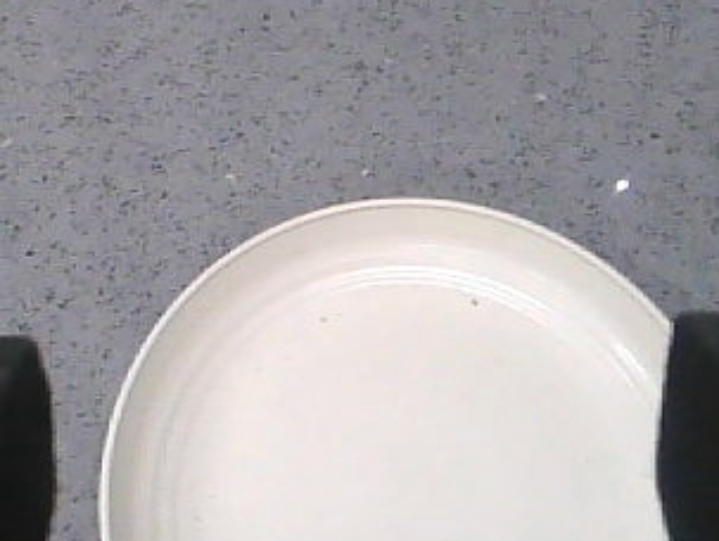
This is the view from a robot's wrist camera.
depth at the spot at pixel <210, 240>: 442 mm
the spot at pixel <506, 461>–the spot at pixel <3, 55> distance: 265 mm
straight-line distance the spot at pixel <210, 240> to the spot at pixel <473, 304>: 101 mm
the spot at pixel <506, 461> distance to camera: 394 mm
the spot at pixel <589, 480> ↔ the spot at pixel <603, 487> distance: 5 mm
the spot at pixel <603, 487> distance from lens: 389 mm
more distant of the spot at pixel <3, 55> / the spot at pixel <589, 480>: the spot at pixel <3, 55>
